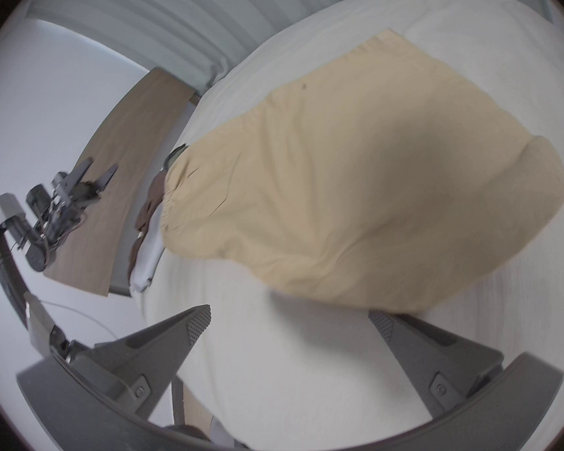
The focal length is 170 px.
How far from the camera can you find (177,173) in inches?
11.98

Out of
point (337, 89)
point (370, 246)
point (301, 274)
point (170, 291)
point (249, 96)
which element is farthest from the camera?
point (249, 96)

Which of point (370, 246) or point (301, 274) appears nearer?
point (370, 246)

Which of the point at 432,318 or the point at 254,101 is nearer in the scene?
the point at 432,318

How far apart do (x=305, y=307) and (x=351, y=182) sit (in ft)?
0.330

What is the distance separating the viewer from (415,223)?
0.284 ft

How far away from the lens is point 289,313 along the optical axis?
12.5 cm

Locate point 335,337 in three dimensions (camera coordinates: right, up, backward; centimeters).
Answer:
(3.5, -7.4, -9.8)

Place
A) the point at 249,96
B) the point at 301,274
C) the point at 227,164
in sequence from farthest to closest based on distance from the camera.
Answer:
the point at 249,96 > the point at 227,164 > the point at 301,274

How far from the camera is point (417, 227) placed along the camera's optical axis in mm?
85

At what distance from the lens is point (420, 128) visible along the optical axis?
3.70 inches

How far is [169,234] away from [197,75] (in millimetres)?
1340

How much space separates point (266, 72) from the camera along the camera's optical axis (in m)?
0.355

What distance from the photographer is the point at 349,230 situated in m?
0.114

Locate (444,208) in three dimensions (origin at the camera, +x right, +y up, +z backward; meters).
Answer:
(0.096, 0.010, -0.077)

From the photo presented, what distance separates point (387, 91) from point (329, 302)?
192mm

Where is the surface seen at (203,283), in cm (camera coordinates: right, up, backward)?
(-10.6, -7.8, -21.3)

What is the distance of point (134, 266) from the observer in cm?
43.6

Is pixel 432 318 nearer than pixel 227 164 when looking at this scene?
Yes

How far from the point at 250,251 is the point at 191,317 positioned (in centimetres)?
9.0

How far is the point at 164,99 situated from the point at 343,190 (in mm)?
1416

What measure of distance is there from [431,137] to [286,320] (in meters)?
0.175

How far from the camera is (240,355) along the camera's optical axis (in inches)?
5.50
